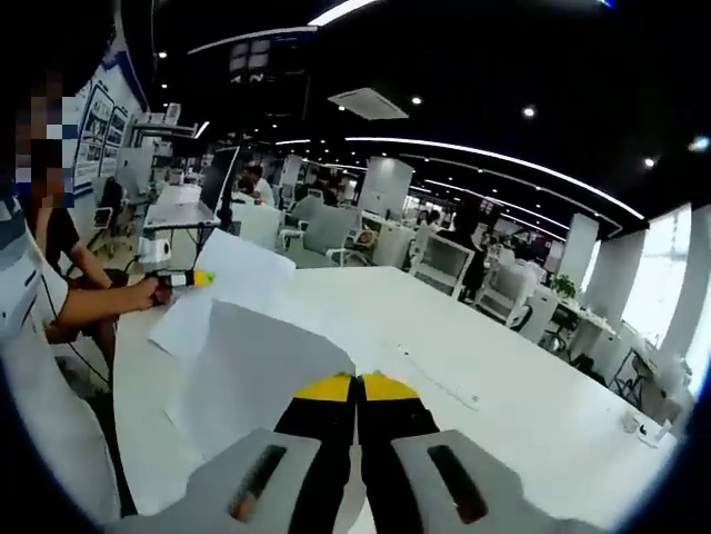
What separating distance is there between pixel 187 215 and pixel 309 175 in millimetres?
5231

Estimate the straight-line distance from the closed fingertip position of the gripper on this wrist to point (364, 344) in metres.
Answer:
0.411

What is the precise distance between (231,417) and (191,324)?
217mm

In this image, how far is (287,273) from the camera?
0.499 meters

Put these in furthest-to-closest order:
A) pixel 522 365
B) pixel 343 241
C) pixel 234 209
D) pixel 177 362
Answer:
pixel 343 241 → pixel 234 209 → pixel 522 365 → pixel 177 362

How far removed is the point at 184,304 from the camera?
0.387 metres

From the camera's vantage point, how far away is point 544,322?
2.131 meters

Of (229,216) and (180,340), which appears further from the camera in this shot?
(229,216)

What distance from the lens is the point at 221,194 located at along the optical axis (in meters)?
0.612

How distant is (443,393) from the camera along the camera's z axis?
0.411 metres

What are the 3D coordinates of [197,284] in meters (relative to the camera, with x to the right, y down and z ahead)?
(-0.321, 0.029, 0.395)

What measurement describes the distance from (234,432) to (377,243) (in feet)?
12.600

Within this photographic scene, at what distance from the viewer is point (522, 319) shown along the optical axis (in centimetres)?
208.5

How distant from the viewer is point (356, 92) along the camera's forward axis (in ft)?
8.083

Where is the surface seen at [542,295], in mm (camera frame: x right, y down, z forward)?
(2258, 307, 2155)

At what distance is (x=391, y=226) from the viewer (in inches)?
149.12

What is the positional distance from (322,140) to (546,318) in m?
5.629

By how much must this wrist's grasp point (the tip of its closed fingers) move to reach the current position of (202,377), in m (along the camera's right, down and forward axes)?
(-0.256, 0.117, 0.158)

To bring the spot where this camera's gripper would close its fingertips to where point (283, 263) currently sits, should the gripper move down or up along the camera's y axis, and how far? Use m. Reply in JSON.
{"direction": "up", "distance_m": 0.071}

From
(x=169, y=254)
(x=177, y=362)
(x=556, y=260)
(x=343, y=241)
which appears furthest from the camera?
(x=556, y=260)

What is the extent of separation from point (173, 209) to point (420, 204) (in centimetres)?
509.8

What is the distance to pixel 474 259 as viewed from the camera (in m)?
1.865

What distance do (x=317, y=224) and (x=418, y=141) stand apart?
328.1 centimetres

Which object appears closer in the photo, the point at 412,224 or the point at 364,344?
the point at 364,344

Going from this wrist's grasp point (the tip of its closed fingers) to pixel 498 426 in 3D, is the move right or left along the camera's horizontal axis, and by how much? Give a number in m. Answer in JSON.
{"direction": "right", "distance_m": 0.273}

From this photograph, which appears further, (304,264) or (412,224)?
(412,224)

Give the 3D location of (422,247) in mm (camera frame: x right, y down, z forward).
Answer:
(584, -196, 1985)
